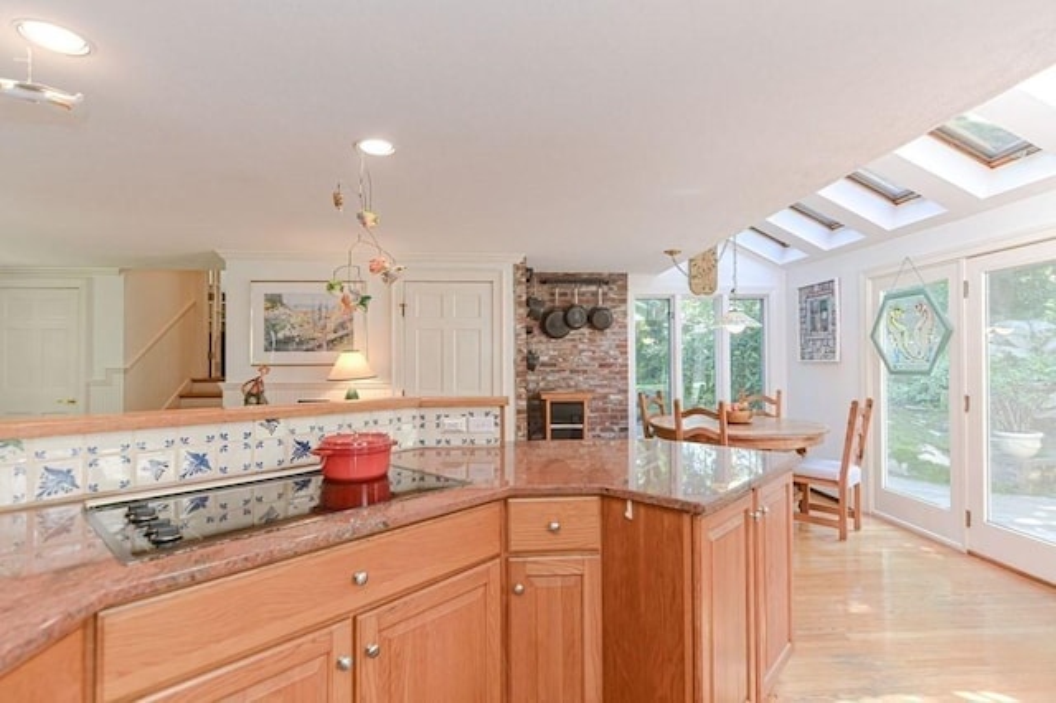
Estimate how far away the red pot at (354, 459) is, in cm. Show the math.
Opposite edges: (313, 452), (392, 448)
True span ≈ 23.6 cm
Span in pixels = √((392 - 313)² + (452 - 448)²) = 79 px
Focal length ≈ 520 px
Distance from the camera = focal length × true span / span in pixels = 520 × 23.6 / 79 = 155.3 cm
